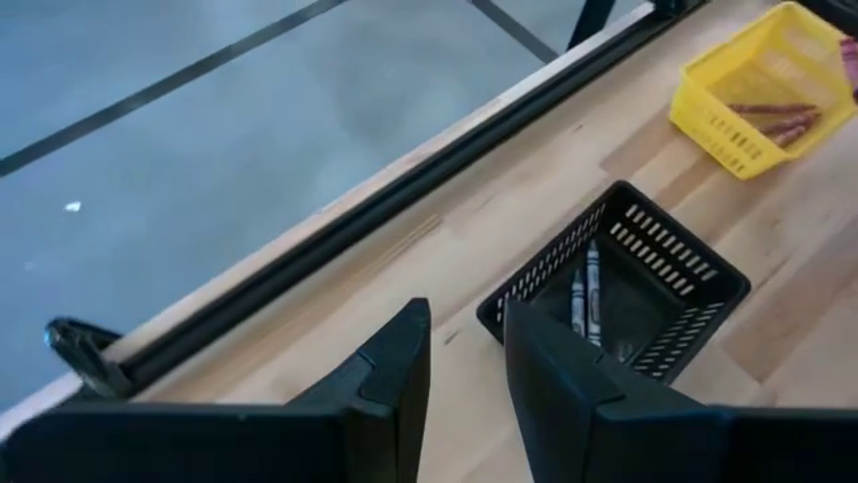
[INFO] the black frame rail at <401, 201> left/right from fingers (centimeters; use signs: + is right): -4
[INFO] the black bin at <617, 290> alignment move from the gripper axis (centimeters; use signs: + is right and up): 13, -9
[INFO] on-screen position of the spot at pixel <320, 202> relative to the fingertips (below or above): above
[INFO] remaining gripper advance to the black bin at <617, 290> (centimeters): 21
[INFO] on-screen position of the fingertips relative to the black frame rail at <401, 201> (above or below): below
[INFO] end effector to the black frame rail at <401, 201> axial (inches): 10
